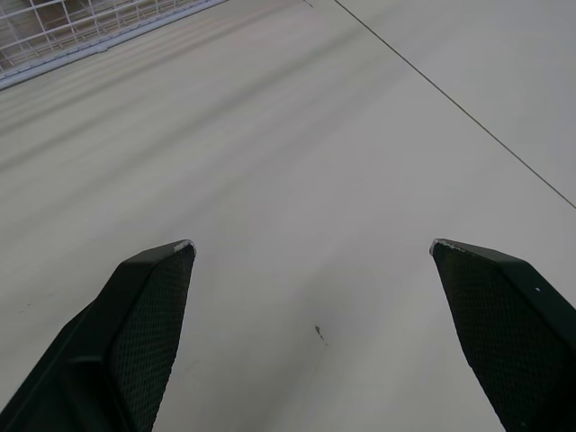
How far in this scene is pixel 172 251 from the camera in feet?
0.281

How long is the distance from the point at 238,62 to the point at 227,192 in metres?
0.104

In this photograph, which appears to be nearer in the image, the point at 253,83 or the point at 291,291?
the point at 291,291

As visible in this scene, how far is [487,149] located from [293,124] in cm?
14.7

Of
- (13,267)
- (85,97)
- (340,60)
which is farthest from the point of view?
(340,60)

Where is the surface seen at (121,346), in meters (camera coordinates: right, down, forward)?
(-0.028, 0.021, 0.060)

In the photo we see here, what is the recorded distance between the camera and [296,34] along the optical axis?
0.873 ft

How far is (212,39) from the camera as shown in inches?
9.62

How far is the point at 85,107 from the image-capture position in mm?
200

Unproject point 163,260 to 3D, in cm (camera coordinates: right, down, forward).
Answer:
(-2.8, 0.9, 7.8)

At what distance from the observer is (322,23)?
0.914 feet

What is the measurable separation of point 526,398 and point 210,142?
18.6 cm

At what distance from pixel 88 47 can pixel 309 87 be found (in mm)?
143

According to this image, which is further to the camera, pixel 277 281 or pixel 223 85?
pixel 223 85

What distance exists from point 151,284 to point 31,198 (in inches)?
5.58

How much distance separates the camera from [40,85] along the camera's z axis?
19.9cm

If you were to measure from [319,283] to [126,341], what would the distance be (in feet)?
0.405

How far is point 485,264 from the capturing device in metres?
0.077

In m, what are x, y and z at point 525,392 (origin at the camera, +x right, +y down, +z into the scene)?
(0.044, 0.032, 0.064)

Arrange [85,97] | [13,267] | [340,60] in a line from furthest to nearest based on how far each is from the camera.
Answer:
[340,60]
[85,97]
[13,267]

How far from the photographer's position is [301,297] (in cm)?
17.0

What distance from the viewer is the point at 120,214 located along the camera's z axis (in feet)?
0.582

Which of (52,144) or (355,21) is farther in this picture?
(355,21)
